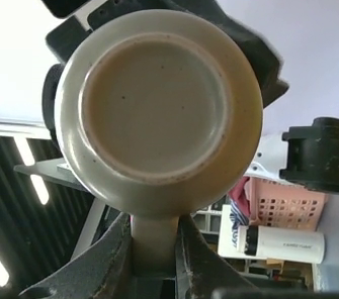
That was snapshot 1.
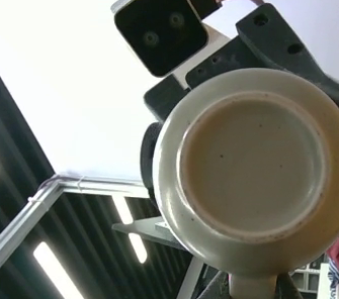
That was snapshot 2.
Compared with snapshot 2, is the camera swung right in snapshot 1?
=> Yes.
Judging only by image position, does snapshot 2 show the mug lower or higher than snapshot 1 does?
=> Lower.
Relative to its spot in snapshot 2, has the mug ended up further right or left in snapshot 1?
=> Left.
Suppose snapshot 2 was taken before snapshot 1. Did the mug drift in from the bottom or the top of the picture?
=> The bottom.
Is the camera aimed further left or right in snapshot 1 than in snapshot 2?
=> Right.
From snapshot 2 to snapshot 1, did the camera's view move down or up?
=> Down.
